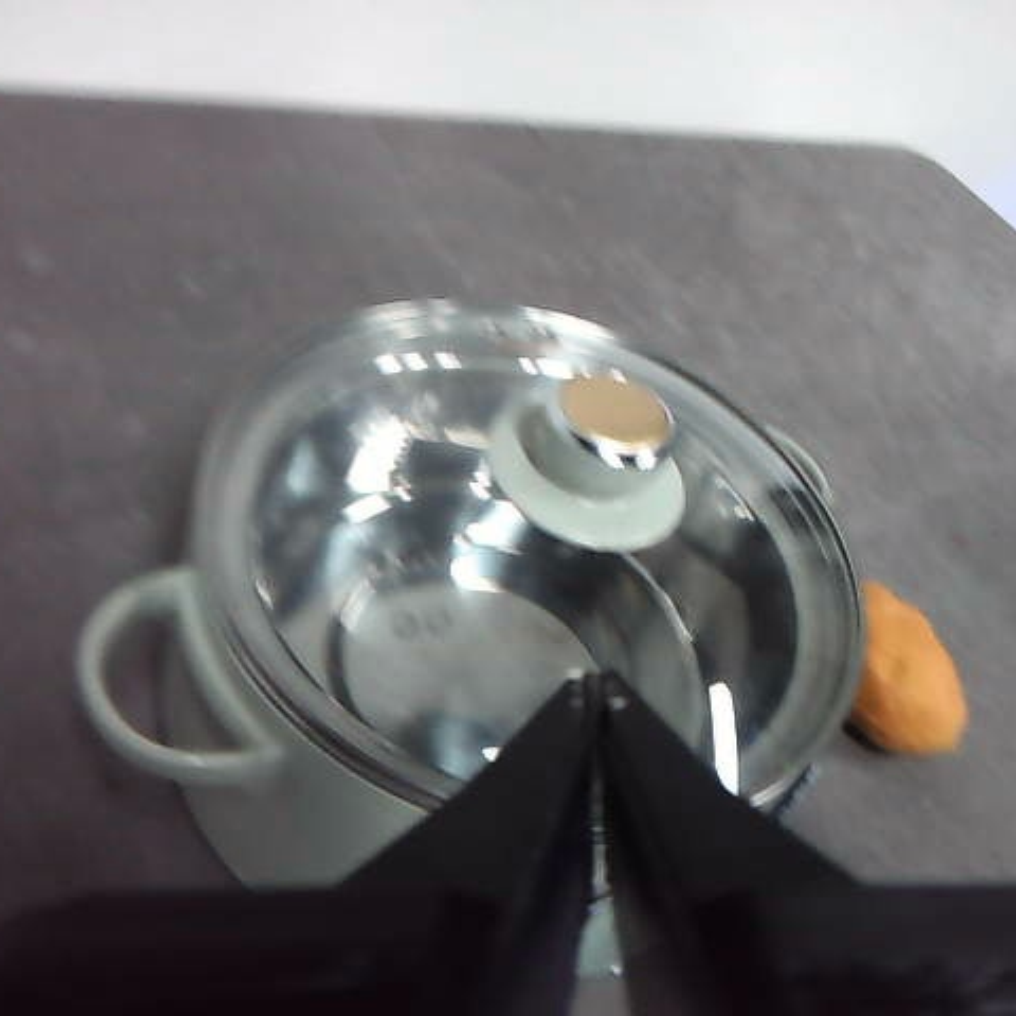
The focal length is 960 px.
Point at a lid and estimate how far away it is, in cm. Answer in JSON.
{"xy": [464, 509], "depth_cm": 43.6}
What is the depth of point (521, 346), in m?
0.41
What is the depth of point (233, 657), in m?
0.27
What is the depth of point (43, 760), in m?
0.37
